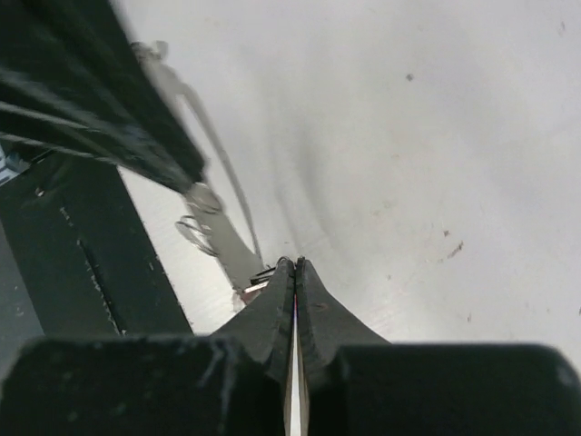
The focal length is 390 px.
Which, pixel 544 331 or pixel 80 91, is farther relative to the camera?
pixel 544 331

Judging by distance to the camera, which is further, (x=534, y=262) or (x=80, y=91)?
(x=534, y=262)

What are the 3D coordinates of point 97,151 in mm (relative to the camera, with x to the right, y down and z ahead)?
(-65, -23, 133)

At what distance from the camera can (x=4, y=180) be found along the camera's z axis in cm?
38.8

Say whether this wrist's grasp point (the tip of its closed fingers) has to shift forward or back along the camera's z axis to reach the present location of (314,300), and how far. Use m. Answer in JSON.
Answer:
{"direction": "back", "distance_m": 0.049}

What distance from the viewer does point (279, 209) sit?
351mm

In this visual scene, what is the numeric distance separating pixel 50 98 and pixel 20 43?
0.043ft

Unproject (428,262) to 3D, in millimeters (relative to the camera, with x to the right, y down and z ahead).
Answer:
(118, 37, 330)

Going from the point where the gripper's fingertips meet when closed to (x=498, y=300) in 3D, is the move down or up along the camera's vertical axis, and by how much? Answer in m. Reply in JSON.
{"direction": "down", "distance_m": 0.049}

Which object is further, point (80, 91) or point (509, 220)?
point (509, 220)

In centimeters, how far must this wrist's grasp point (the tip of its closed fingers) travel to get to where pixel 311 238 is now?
19.6

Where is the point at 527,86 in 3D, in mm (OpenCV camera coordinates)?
(208, -115, 337)

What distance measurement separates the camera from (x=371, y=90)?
1.161 feet

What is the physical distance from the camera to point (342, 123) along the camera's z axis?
35.3cm

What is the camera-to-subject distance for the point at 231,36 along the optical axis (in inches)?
14.84

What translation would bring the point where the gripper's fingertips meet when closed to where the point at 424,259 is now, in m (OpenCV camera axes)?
(0.112, 0.016, 0.181)

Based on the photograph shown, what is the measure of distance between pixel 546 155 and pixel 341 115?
179mm

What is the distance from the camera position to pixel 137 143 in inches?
4.65

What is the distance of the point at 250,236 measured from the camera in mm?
351

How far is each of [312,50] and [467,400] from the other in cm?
37.7

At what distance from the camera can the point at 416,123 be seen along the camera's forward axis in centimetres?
34.5

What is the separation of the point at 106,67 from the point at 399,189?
277mm

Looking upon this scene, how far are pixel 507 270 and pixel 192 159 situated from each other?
0.291 meters

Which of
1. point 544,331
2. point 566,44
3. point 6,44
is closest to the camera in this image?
point 6,44

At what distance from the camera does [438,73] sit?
1.143ft

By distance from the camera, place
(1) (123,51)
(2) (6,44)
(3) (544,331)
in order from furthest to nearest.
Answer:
(3) (544,331) > (1) (123,51) > (2) (6,44)

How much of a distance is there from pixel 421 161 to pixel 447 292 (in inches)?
4.49
